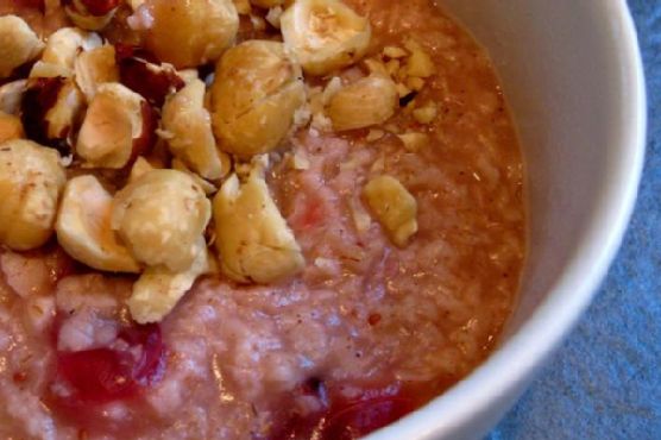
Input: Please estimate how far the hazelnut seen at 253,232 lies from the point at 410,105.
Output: Approximately 3.2 centimeters.
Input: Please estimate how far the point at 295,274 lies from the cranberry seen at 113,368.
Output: Approximately 2.4 centimeters.
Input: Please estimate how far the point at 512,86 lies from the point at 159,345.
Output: Approximately 6.0 centimeters.
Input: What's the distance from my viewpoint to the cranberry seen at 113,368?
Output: Approximately 17.6 centimeters.
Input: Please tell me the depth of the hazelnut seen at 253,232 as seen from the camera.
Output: Approximately 17.9 centimeters.
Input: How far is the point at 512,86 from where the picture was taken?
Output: Approximately 20.3 centimeters.
